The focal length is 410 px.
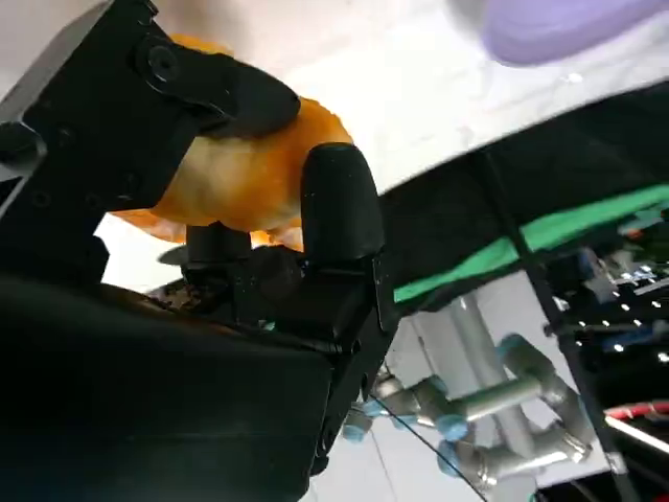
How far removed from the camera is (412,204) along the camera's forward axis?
820 millimetres

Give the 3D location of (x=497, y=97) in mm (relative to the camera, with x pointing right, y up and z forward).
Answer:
(143, 139, 361)

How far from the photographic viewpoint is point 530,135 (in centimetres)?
78.0

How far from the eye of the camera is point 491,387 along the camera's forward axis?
1.205 metres

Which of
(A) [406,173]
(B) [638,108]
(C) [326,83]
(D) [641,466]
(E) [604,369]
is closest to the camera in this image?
(C) [326,83]

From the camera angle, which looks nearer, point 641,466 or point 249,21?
point 249,21

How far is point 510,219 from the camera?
744mm

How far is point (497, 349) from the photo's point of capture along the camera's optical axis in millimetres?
1411

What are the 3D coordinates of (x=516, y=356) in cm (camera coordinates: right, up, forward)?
(58.7, -32.8, 131.7)

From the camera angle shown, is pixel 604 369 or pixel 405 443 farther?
pixel 604 369

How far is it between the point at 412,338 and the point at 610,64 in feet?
5.160

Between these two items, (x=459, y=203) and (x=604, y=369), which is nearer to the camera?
(x=459, y=203)

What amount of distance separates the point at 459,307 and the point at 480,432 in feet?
1.527

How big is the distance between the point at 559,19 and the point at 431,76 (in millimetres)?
85

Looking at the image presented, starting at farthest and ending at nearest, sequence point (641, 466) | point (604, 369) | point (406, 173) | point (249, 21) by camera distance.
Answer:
point (604, 369), point (641, 466), point (406, 173), point (249, 21)

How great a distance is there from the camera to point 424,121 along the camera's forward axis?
0.354 meters

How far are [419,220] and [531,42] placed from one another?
0.562 m

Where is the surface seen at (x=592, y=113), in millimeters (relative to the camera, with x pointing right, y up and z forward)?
(480, 264, 757)

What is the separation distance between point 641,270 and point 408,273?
4.327 m

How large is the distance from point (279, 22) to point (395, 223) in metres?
0.654

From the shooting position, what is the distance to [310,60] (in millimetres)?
229

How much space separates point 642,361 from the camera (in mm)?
4452

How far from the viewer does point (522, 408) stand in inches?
57.82
